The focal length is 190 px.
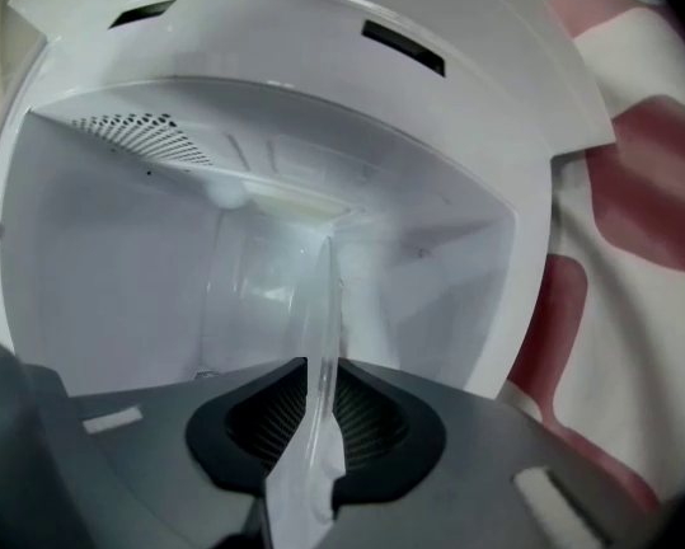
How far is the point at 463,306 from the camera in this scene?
72 mm

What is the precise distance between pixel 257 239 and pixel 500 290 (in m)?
0.29

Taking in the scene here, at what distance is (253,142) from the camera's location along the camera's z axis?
0.211ft

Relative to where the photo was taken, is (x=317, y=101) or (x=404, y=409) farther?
(x=404, y=409)

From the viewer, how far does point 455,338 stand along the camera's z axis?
0.07 meters

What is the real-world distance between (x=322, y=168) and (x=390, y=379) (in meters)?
0.10

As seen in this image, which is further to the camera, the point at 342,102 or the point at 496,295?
the point at 496,295

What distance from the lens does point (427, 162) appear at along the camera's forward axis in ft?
0.15

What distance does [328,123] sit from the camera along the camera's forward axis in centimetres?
3.9

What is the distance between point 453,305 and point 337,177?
0.08m

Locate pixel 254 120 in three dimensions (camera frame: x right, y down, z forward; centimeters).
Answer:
(-2.2, -4.1, 3.9)

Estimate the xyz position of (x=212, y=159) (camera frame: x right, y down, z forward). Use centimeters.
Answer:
(-6.9, -6.3, 8.1)

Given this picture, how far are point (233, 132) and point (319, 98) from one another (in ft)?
0.16

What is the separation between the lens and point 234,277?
0.882ft

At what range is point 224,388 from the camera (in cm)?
6.0

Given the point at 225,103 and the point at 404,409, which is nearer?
the point at 225,103

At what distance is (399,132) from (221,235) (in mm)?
295

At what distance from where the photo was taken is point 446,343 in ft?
0.25

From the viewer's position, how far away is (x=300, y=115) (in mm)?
37

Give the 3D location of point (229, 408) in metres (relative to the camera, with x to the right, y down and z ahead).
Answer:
(-0.036, 0.044, 0.049)

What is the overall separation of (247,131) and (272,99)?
0.116 feet
